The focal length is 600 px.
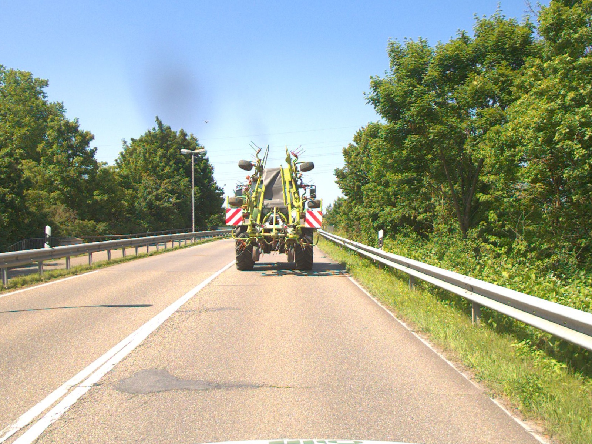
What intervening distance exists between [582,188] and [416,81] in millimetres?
8424

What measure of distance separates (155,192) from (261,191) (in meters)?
39.6

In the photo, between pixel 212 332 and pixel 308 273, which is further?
pixel 308 273

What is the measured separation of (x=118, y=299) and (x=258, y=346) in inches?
200

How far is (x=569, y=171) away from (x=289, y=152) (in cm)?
704

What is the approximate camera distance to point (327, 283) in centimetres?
1425

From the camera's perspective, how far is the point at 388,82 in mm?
20462

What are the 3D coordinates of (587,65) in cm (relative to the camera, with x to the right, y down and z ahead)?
(586, -301, 1214)

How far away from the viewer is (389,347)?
7120mm

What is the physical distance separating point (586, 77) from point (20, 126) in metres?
51.8

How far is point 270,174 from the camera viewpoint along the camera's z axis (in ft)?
49.9

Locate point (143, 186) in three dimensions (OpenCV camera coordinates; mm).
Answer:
(-13875, -3061, 53996)

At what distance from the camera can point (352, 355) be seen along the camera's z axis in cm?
682

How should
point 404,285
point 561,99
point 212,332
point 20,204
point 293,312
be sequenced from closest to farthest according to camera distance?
point 212,332 → point 293,312 → point 404,285 → point 561,99 → point 20,204

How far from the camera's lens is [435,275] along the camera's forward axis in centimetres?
1045

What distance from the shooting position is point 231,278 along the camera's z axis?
15551 millimetres

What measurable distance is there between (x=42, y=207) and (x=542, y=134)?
3711cm

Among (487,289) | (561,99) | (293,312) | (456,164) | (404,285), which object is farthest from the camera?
(456,164)

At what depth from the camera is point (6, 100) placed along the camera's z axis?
61803 millimetres

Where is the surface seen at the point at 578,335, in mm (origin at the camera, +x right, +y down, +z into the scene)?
(2468, 946, 5288)

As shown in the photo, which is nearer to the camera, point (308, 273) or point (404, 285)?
point (404, 285)

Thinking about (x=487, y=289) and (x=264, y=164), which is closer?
(x=487, y=289)

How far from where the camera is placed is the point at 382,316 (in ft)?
31.0
